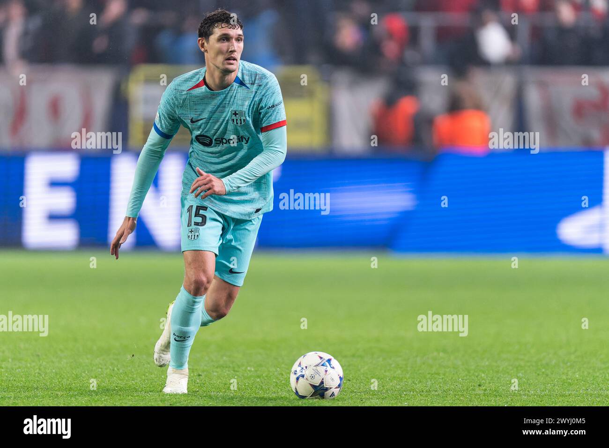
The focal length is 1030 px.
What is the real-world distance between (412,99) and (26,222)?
631 centimetres

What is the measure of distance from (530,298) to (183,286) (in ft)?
19.9

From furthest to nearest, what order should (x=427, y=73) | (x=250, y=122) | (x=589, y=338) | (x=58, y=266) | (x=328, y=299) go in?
(x=427, y=73), (x=58, y=266), (x=328, y=299), (x=589, y=338), (x=250, y=122)

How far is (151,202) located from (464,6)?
7.05 metres

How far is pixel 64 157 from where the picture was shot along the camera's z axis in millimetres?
14273

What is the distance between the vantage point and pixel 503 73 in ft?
54.3

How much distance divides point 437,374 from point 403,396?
915mm

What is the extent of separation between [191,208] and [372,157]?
29.6ft

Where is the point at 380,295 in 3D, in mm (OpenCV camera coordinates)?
(816, 770, 11148)

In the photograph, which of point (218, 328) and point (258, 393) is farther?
point (218, 328)

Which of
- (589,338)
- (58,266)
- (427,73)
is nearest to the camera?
(589,338)

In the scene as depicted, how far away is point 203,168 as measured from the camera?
19.4 ft

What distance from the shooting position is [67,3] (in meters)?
17.0

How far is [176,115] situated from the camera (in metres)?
5.87

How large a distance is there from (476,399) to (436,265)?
27.2ft

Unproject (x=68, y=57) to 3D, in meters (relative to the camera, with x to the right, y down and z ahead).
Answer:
(-3.85, -2.71, 16.86)

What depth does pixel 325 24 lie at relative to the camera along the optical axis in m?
17.5

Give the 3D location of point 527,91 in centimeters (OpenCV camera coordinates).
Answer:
(356, -211, 1652)

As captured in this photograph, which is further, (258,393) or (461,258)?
(461,258)

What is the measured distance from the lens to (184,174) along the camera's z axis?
6.04m

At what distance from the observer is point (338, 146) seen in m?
16.6

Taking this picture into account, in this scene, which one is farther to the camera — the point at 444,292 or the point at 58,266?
the point at 58,266

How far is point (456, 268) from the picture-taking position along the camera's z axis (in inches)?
535
